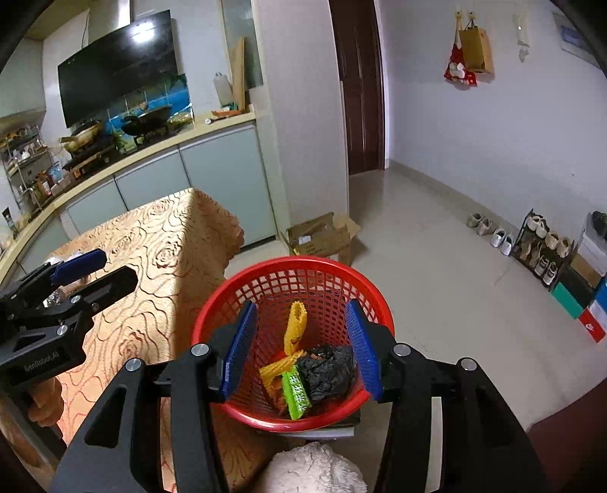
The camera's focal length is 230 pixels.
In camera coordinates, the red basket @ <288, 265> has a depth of 29.4 cm.
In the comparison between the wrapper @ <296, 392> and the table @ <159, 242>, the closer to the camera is the wrapper.
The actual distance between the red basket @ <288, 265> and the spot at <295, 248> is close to 70.1 cm.
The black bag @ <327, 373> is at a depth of 25.3 cm.
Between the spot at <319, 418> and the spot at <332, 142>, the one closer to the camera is the spot at <319, 418>.
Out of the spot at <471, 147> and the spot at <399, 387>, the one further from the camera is the spot at <471, 147>.
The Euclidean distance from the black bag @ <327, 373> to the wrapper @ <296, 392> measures 4.5 cm.
